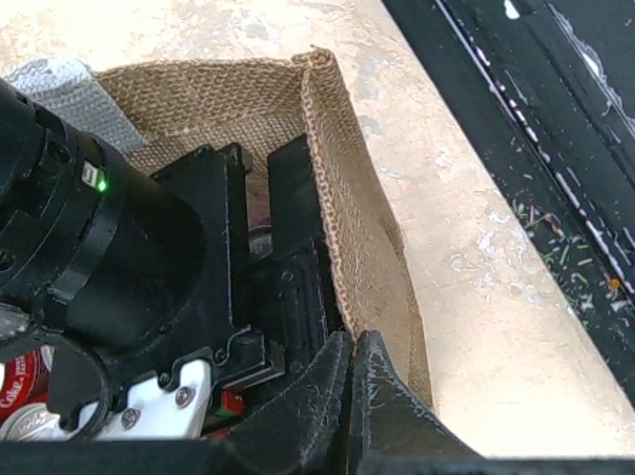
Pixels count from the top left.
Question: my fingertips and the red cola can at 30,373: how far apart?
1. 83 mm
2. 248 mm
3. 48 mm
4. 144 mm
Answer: 2

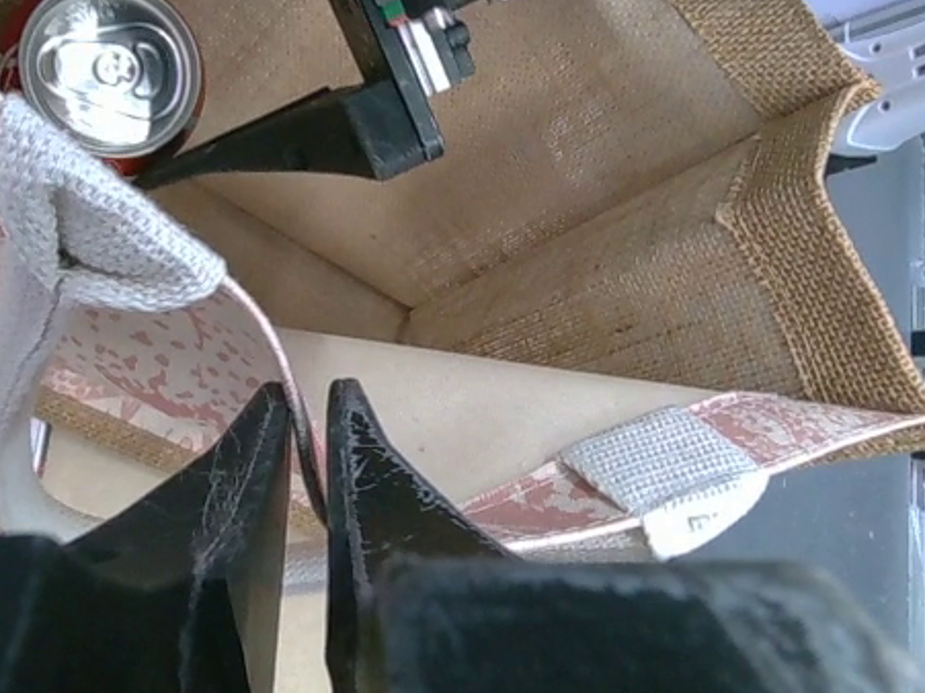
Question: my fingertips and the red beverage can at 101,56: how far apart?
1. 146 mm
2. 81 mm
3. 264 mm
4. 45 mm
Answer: 1

